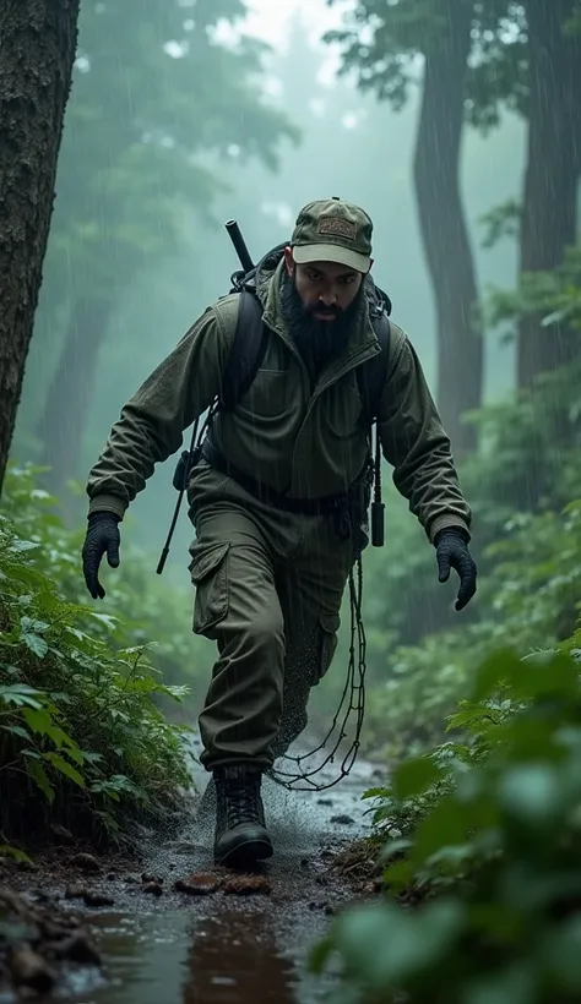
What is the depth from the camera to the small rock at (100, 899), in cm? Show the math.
Edge pixels: (82, 897), (114, 904)
Real span across the view ≈ 9.2 cm
Span in pixels = √((114 - 82)² + (904 - 897)²) = 33 px
Focal length ≈ 1190 px
Distance from the camera = focal length · real span / span in pixels = 1190 · 9.2 / 33 = 331.8 cm
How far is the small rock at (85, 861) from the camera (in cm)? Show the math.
Edge pixels: (72, 857), (100, 870)
Real span across the view ≈ 9.7 cm
Span in pixels = √((100 - 72)² + (870 - 857)²) = 31 px
Distance from the camera = focal length · real span / span in pixels = 1190 · 9.7 / 31 = 372.4 cm
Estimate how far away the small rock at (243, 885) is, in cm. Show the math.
Edge pixels: (222, 888), (271, 888)
Real span across the view ≈ 15.1 cm
Span in pixels = 271 - 222 = 49 px
Distance from the camera = focal length · real span / span in pixels = 1190 · 15.1 / 49 = 366.7 cm
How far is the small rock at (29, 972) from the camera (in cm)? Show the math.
Edge pixels: (26, 944), (26, 989)
Real span across the view ≈ 8.5 cm
Span in pixels = 989 - 944 = 45 px
Distance from the camera = focal length · real span / span in pixels = 1190 · 8.5 / 45 = 224.8 cm
